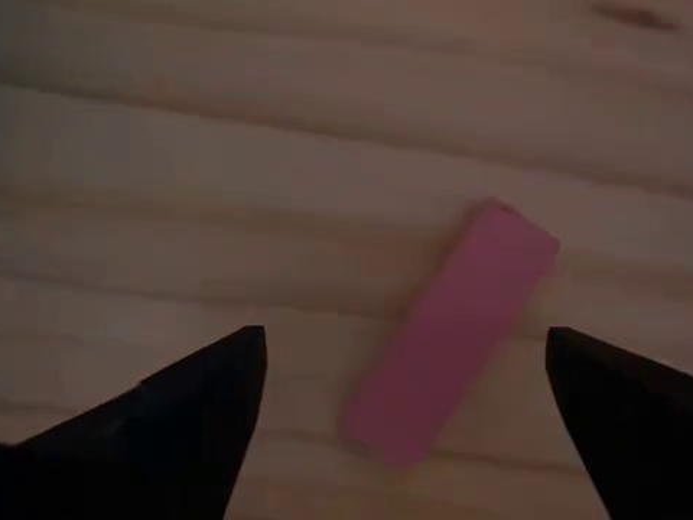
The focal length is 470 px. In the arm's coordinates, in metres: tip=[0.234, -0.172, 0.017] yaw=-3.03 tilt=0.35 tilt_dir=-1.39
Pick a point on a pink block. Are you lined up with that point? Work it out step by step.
Pink block: pixel (455, 351)
Going straight down, the gripper lands at: (403, 324)
Error right in the image ≈ 0.015 m
Error up in the image ≈ -0.008 m
Image right, in the arm's axes = (cos(yaw), sin(yaw)) = (cos(-3.03), sin(-3.03)) = (-0.994, -0.111)
Image up, in the arm's axes = (-sin(yaw), cos(yaw)) = (0.111, -0.994)
Move = error right × image right + error up × image up = 0.015 × (-0.994, -0.111) + (-0.008) × (0.111, -0.994) = (-0.016, 0.006) m
New position = tip + move = (0.234, -0.172) + (-0.016, 0.006) = (0.218, -0.166) m
Length of the move = √((-0.016)² + 0.006²) = 0.017 m
Lined up (within 0.02 m)? 0.017 < 0.02, so yes
